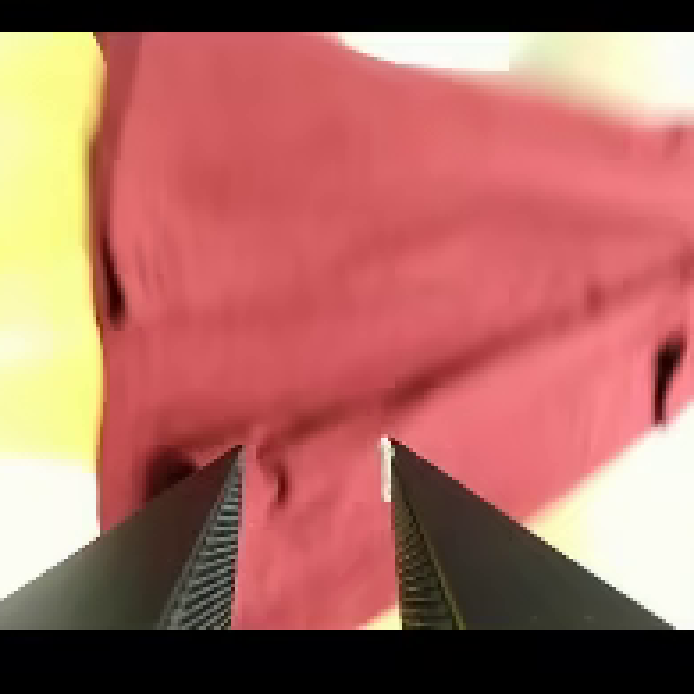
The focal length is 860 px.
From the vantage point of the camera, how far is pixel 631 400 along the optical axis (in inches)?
24.50

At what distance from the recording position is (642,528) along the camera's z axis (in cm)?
71.8

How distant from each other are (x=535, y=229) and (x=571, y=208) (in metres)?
0.033

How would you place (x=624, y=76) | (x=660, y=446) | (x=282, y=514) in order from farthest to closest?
(x=660, y=446)
(x=624, y=76)
(x=282, y=514)

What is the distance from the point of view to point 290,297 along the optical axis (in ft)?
1.105

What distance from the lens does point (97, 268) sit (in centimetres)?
26.7

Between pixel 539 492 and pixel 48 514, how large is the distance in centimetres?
34.8

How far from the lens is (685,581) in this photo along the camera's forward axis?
2.760 feet

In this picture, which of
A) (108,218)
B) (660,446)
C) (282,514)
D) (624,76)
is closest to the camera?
(108,218)

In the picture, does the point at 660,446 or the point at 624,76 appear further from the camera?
the point at 660,446

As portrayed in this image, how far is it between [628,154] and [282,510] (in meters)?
0.310

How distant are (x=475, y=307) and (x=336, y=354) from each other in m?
0.105

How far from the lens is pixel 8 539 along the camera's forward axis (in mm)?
267

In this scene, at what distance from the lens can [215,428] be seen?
322 millimetres

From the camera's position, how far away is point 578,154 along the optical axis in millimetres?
477

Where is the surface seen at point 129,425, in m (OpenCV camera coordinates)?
(-0.075, 0.027, 0.292)

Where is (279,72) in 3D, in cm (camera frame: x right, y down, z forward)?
(-2.4, -9.8, 30.4)

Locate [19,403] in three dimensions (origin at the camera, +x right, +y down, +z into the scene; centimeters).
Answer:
(-10.0, 1.8, 25.9)

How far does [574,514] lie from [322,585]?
26.9 centimetres

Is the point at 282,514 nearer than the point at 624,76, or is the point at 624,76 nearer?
the point at 282,514

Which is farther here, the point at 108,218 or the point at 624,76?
the point at 624,76

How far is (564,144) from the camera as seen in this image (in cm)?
46.4

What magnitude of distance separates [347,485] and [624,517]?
37.0 cm
